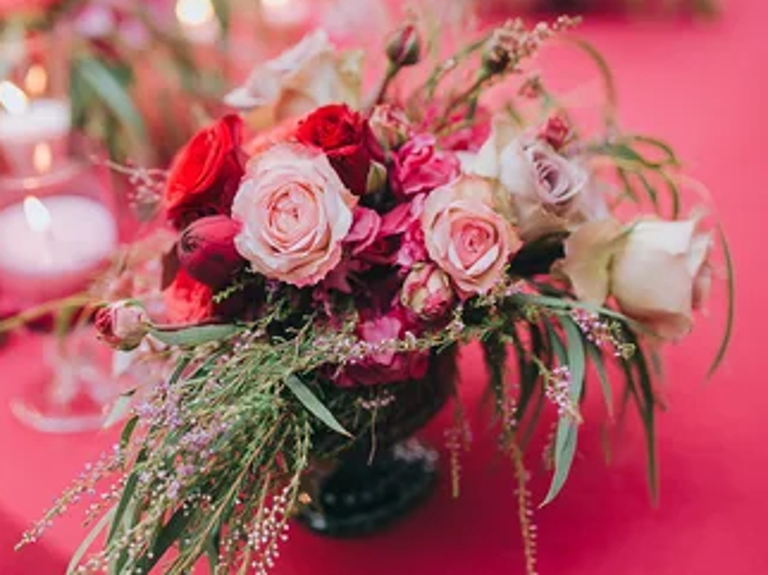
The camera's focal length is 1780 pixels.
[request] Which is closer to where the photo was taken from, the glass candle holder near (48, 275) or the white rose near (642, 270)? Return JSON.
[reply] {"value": "white rose"}
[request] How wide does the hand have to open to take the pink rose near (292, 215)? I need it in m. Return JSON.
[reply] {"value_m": 0.052}
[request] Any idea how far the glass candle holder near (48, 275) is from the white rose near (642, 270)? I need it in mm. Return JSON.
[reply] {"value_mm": 302}
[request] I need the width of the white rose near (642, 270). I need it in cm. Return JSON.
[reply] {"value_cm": 4.1}
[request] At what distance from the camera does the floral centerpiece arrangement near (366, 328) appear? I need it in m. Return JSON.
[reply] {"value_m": 0.681}
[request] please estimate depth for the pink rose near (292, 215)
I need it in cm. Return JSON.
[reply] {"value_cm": 65.4}
